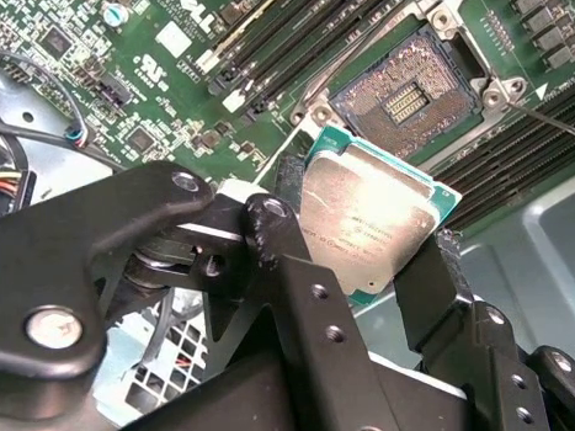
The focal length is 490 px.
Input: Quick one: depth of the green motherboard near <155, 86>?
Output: 25.5 centimetres
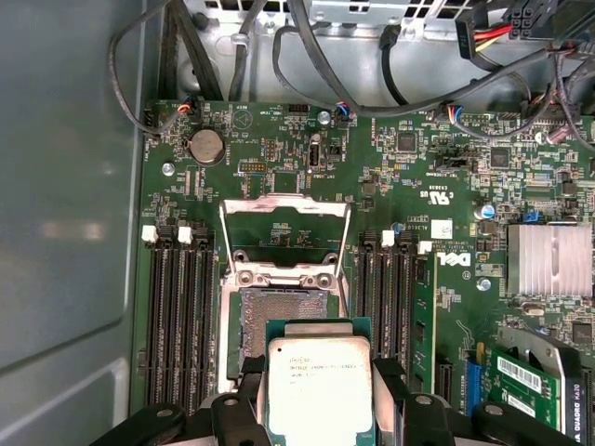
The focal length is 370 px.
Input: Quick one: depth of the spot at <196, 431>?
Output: 10.0 centimetres
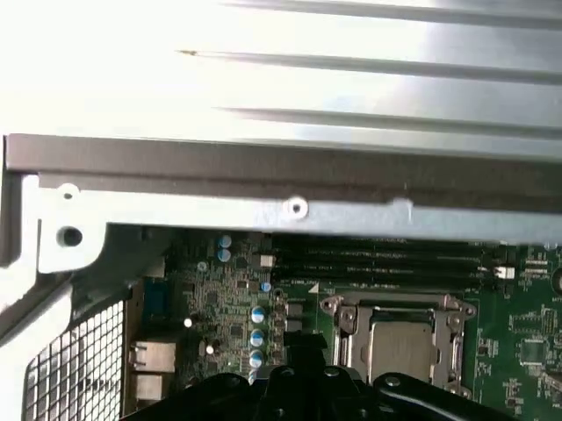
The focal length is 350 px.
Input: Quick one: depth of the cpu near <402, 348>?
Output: 22.0 centimetres
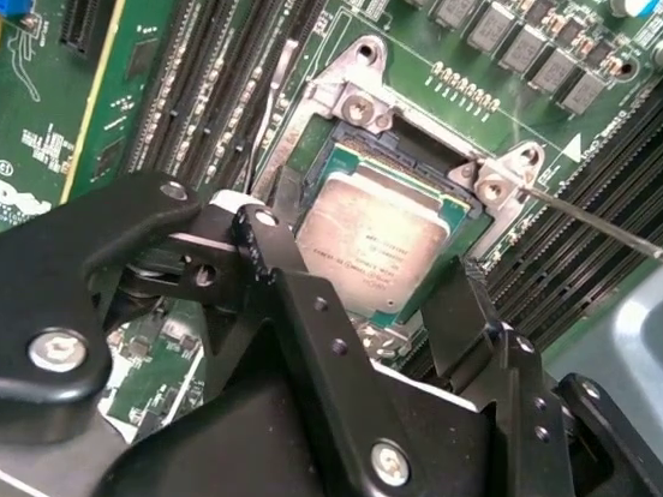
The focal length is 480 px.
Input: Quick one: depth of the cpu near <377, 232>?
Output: 14.4 centimetres
